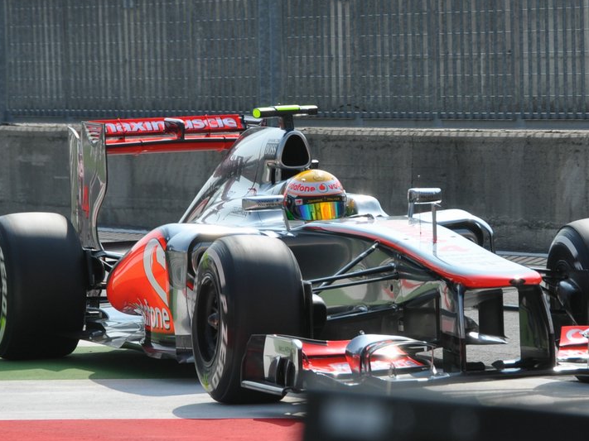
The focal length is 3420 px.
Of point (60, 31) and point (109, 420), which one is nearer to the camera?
point (109, 420)

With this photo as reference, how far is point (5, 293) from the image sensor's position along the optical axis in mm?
15468

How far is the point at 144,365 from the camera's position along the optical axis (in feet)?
51.9

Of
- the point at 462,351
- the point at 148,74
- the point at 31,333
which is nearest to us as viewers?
the point at 462,351

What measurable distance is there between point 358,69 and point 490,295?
13286 mm

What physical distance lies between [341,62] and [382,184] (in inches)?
63.2

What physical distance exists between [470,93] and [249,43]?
11.0 ft

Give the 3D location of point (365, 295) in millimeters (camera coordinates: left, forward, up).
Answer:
(-284, 13668, -301)

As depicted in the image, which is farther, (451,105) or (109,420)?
(451,105)

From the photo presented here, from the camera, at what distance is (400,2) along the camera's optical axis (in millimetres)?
25083

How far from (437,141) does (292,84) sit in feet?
9.65

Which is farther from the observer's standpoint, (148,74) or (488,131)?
(148,74)

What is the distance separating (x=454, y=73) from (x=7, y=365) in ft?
30.8

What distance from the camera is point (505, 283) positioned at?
40.6ft

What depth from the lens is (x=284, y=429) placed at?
39.5 feet

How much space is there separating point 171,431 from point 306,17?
571 inches

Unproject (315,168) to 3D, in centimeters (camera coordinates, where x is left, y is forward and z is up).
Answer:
(-9, 1555, 24)

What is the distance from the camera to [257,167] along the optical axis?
1530 centimetres

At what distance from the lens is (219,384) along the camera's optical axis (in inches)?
510

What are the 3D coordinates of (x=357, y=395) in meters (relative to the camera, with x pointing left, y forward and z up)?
(-0.05, 2.85, -0.15)

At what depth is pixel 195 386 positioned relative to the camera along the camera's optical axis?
1438 centimetres

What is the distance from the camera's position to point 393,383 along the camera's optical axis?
1190 cm

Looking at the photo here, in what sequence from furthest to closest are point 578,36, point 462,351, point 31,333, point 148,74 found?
point 148,74, point 578,36, point 31,333, point 462,351
